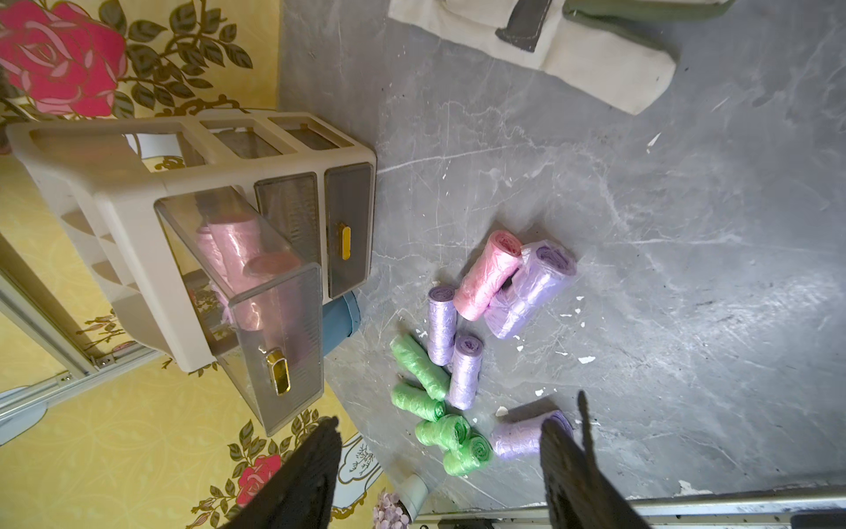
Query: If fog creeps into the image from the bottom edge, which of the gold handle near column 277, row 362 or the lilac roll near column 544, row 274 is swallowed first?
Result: The gold handle
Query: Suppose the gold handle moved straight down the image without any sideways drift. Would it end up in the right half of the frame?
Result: No
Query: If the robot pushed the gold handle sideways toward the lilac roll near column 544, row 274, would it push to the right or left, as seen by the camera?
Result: Right
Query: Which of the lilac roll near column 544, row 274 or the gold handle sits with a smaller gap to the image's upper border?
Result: The lilac roll
